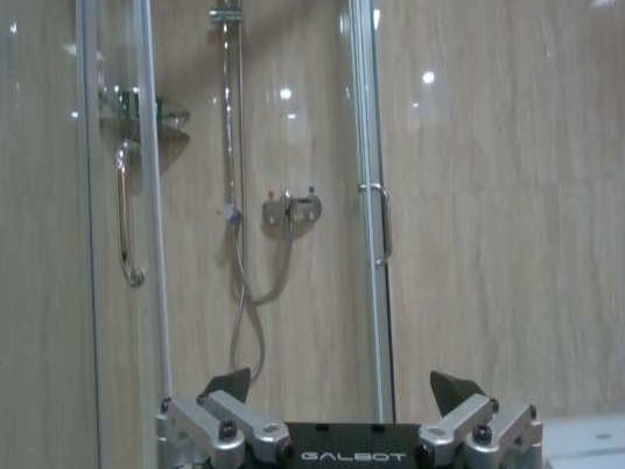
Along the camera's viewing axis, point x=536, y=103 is five feet out.
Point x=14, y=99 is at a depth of three feet.
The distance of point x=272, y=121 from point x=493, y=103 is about three feet.
